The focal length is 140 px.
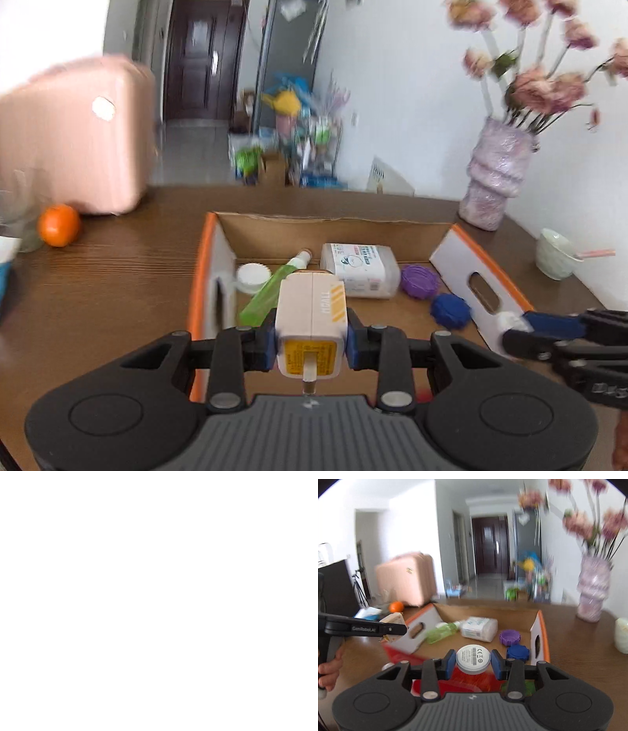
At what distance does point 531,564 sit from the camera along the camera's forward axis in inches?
87.35

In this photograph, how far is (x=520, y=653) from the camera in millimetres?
291

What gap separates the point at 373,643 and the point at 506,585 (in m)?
2.613

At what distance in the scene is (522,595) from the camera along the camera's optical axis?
7.082ft

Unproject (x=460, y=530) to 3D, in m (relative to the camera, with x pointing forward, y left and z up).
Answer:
(3.507, 0.375, 2.489)

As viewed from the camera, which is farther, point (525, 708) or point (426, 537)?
point (426, 537)

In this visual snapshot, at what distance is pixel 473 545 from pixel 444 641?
467.7 cm

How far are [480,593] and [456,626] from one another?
283.4 cm

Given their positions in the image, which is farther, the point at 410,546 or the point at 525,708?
the point at 410,546

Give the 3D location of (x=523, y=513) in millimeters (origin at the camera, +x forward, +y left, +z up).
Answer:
(2158, -971, 2066)

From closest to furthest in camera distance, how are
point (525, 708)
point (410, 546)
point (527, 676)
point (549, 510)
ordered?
point (525, 708), point (527, 676), point (549, 510), point (410, 546)

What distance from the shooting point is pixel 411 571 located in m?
0.536

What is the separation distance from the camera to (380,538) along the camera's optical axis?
2.662 m

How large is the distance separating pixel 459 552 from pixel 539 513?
2.283 m

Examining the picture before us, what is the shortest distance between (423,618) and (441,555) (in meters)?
2.652

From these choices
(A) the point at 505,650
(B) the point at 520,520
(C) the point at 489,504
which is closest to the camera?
(A) the point at 505,650

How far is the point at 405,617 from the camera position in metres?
0.545

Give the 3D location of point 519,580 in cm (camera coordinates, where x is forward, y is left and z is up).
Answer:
(275.0, -91.5, 77.9)

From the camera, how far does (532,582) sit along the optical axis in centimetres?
203.6

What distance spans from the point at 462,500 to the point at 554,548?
3.407 metres

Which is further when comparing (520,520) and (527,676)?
(520,520)

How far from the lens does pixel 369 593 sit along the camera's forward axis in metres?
3.372

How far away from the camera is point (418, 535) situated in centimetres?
245.1
